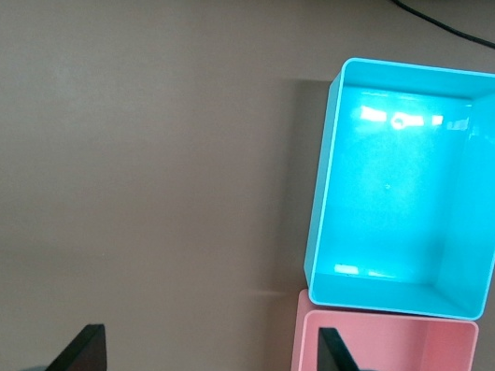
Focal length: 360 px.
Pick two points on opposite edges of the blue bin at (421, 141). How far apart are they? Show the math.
Actual size ≈ 32.3 cm
Opposite edges: (399, 311), (434, 68)
Size in the image = sqrt((434 - 399)^2 + (311 - 68)^2) = 246 px
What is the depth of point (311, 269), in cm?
49.6
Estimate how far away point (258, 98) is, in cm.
54.9
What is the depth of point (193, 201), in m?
0.572
